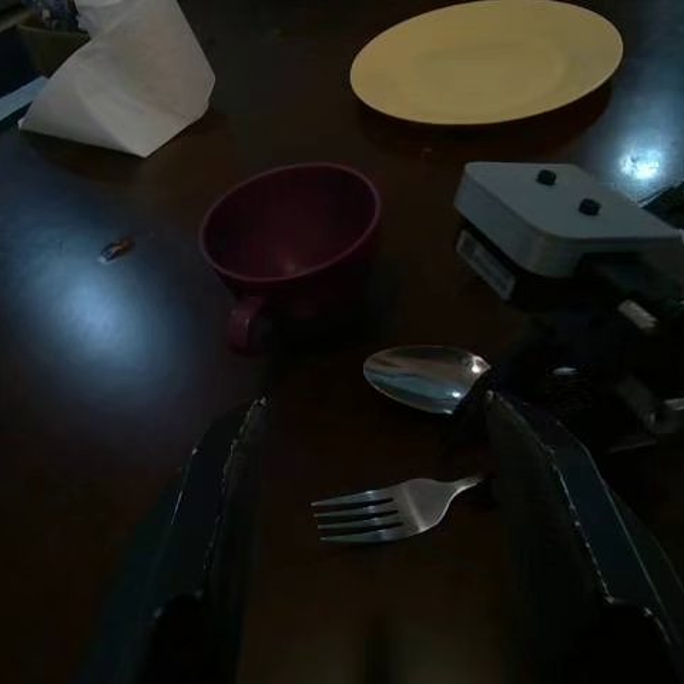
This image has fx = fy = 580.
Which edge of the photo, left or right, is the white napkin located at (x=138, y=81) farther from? right
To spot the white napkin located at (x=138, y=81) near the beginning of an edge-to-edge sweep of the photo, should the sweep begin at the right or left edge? left
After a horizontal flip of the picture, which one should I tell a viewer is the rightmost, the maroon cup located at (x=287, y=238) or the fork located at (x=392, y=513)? the maroon cup
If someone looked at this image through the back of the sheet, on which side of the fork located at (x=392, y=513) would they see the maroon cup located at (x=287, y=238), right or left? right
